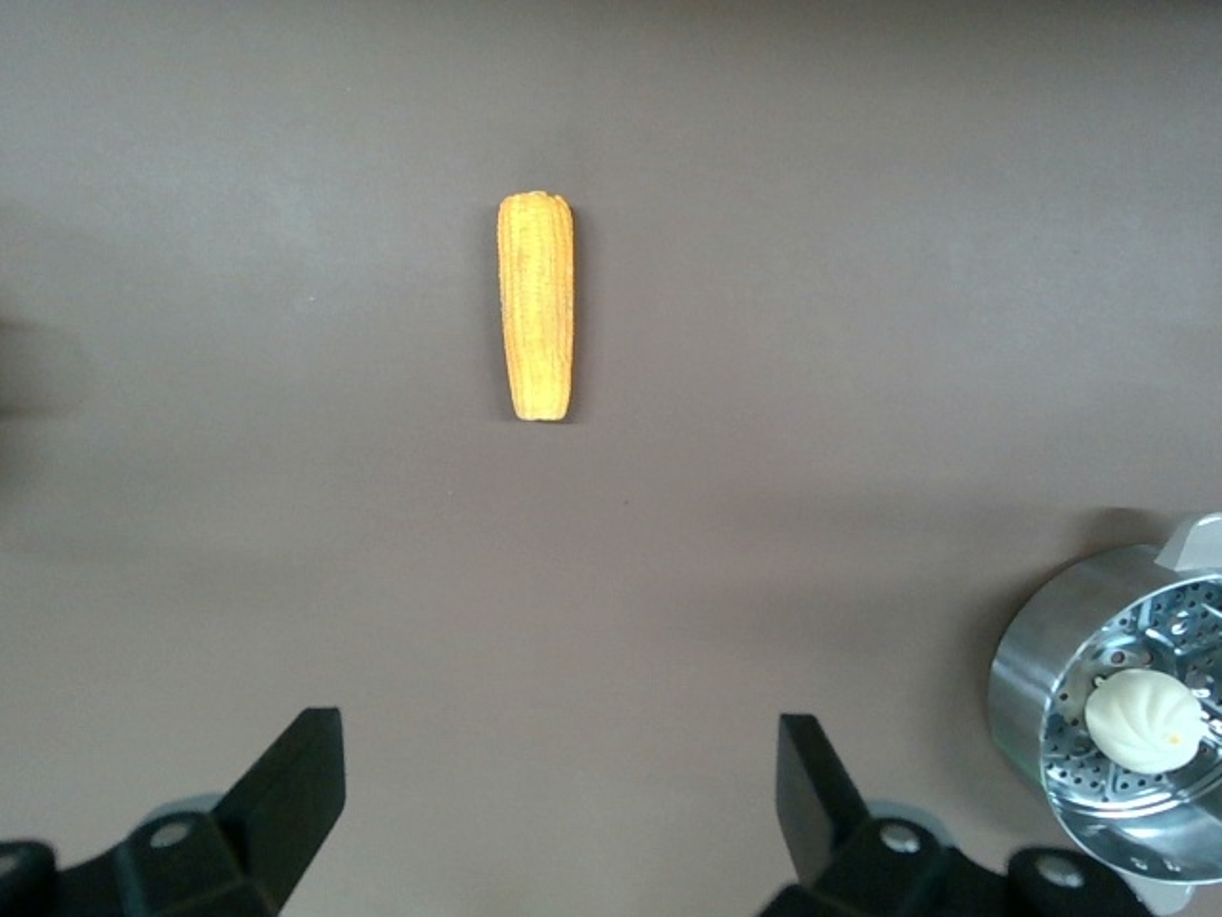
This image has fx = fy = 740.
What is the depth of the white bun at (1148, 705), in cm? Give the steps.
True span: about 7.8 cm
Edge pixels: (1128, 768), (1160, 672)
Span in pixels = sqrt((1160 - 1128)^2 + (768 - 672)^2) = 101 px
Depth = focal length * true span / span in pixels = 740 * 7.8 / 101 = 57.1 cm
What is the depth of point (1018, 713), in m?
0.55
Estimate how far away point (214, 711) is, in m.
0.59
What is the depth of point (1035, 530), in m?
0.57
